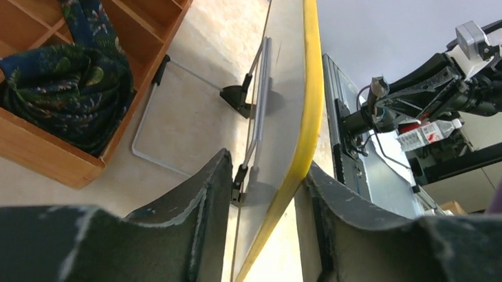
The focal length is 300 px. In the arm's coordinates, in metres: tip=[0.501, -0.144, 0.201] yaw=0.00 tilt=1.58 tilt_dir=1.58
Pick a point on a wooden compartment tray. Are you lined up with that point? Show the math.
Wooden compartment tray: at (14, 20)
Spot straight below the gripper: (114, 244)
Error right in the picture: about -0.147 m
Error up in the picture: about 0.134 m
Picture right, in the arm's axes = (cos(yaw), sin(yaw)) = (cos(0.00), sin(0.00)) = (1.000, 0.000)
Picture up, in the arm's axes = (-sin(yaw), cos(yaw)) = (0.000, 1.000)
Move = error right * picture right + error up * picture up = -0.147 * (1.000, 0.000) + 0.134 * (0.000, 1.000) = (-0.147, 0.134) m
Target = tip + move = (0.501, -0.144) + (-0.147, 0.134) = (0.354, -0.010) m
Length of the move = sqrt((-0.147)^2 + 0.134^2) = 0.199 m
Lined up (within 0.02 m)? 0.199 >= 0.02, so no
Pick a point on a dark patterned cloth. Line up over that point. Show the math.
Dark patterned cloth: at (69, 89)
Spot straight below the gripper: (114, 244)
Error right in the picture: about -0.088 m
Error up in the picture: about 0.073 m
Picture right, in the arm's axes = (cos(yaw), sin(yaw)) = (cos(0.00), sin(0.00)) = (1.000, 0.000)
Picture up, in the arm's axes = (-sin(yaw), cos(yaw)) = (0.000, 1.000)
Move = error right * picture right + error up * picture up = -0.088 * (1.000, 0.000) + 0.073 * (0.000, 1.000) = (-0.088, 0.073) m
Target = tip + move = (0.501, -0.144) + (-0.088, 0.073) = (0.413, -0.071) m
Length of the move = sqrt((-0.088)^2 + 0.073^2) = 0.114 m
Already lined up (within 0.02 m)? 0.114 >= 0.02, so no
